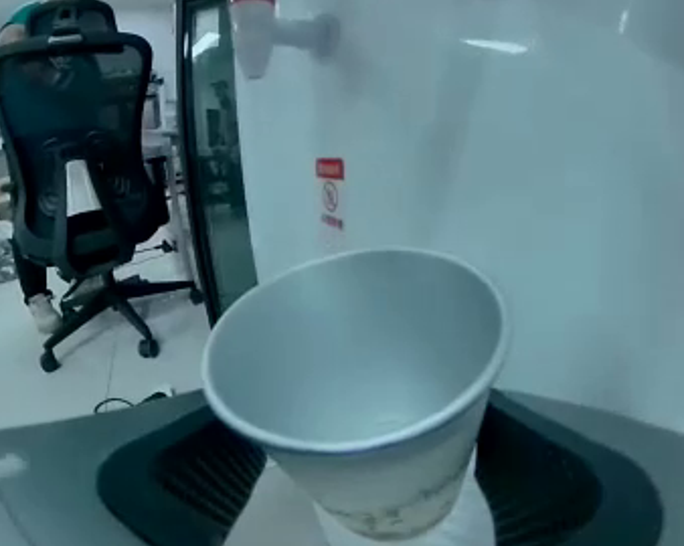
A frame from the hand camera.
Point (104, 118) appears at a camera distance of 74.3 centimetres.
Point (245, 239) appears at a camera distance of 81.0 centimetres.
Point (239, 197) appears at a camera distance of 76.3 centimetres.
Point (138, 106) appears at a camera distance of 79.1 centimetres.
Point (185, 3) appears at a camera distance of 56.6 centimetres.
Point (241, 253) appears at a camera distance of 82.6 centimetres.
